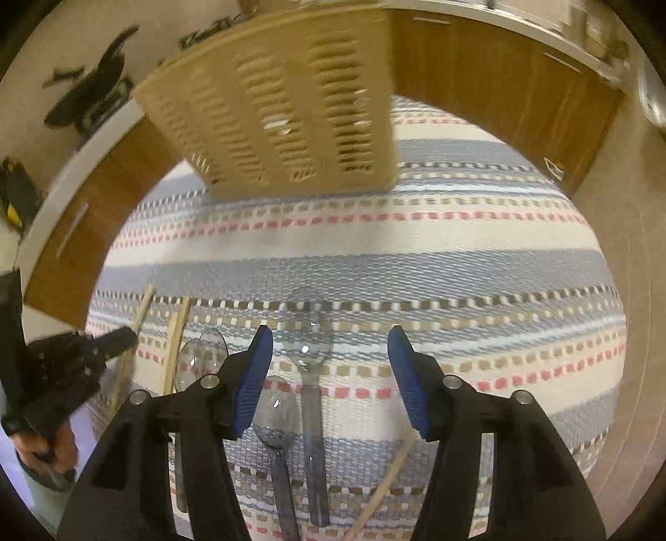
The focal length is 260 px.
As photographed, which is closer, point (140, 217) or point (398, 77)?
point (140, 217)

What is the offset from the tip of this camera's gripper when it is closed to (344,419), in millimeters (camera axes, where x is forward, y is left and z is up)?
(9, -6, -54)

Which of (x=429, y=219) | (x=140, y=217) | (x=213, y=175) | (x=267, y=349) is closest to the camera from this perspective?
(x=267, y=349)

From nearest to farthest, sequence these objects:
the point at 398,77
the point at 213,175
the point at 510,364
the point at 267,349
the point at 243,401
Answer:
the point at 243,401 < the point at 267,349 < the point at 510,364 < the point at 213,175 < the point at 398,77

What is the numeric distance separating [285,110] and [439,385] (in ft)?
0.536

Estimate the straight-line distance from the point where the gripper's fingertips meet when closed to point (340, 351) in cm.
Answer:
3.1

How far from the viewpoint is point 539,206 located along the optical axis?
0.540ft

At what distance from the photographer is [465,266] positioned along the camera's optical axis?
161 mm

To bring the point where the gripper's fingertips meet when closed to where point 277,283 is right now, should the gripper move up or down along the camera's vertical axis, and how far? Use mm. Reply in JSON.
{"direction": "up", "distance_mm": 28}

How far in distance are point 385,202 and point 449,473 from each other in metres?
0.184

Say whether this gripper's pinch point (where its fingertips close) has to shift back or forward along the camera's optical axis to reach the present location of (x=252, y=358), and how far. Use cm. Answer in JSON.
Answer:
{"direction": "back", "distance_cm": 3.9}

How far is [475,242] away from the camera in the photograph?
0.546ft

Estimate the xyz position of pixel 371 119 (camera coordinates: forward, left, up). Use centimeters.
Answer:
(13.8, -2.4, 9.4)

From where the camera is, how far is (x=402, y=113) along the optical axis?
0.776ft

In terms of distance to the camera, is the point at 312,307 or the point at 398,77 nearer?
the point at 312,307

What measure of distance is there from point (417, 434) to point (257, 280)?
0.155 meters

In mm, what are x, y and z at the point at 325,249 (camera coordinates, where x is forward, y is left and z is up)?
(187, 5, 16)

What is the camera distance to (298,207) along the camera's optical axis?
0.685 ft

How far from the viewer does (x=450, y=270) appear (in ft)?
0.534

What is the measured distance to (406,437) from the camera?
12.6cm

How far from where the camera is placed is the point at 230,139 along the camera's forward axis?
15.9 centimetres

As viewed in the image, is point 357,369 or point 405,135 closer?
point 357,369

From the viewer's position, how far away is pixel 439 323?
0.151m

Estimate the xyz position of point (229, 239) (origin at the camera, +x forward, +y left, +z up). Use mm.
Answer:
(211, 90, 29)

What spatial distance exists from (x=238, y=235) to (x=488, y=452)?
25.1 centimetres

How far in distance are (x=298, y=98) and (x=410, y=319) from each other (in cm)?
15.3

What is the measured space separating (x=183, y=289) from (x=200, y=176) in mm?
107
